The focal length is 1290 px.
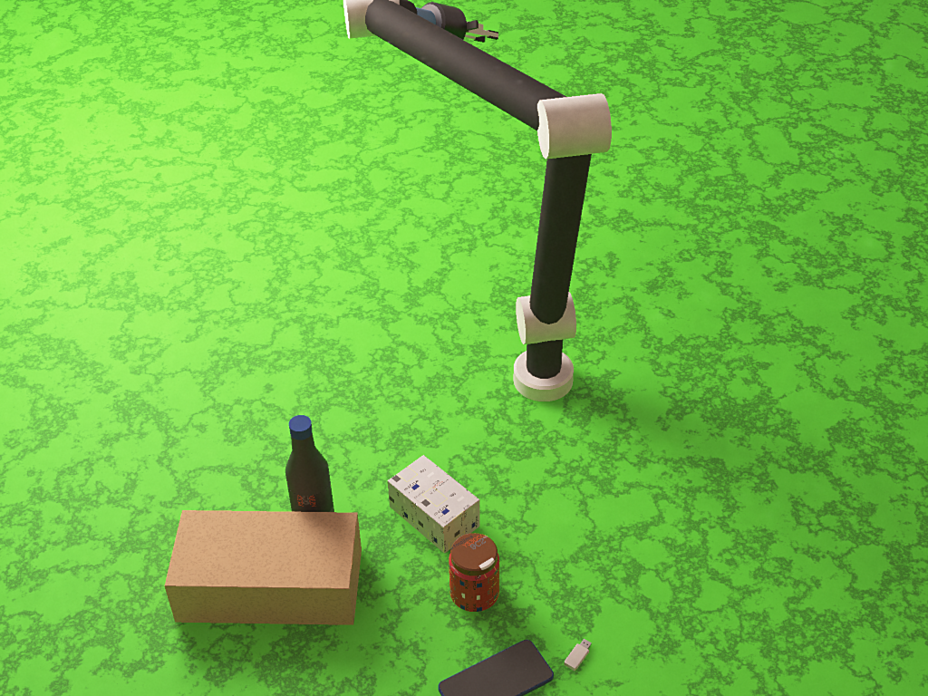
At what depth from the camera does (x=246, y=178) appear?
8.169ft

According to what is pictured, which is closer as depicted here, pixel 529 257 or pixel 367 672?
pixel 367 672

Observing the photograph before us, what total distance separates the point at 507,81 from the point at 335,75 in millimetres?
1137

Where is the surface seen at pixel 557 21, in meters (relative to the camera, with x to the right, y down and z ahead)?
(0.211, -0.736, 2.898)

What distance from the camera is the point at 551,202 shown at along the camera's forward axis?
1717mm

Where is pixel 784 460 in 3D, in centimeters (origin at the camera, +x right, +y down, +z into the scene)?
(48.7, 17.2, 195.7)

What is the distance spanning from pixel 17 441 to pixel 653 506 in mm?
986

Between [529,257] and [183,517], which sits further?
[529,257]

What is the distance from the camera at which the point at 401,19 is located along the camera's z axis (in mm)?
1867

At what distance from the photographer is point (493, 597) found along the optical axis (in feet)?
5.769

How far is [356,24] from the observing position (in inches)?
75.98

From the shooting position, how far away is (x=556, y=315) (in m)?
1.936

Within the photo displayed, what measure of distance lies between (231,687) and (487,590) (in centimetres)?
36.0

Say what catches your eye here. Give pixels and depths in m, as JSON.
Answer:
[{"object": "box", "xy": [434, 503], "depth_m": 1.828}, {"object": "phone", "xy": [501, 674], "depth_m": 1.688}]

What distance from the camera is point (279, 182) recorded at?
2.478m

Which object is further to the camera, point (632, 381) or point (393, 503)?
point (632, 381)

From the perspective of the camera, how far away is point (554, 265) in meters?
1.826

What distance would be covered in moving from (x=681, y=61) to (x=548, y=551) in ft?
4.417
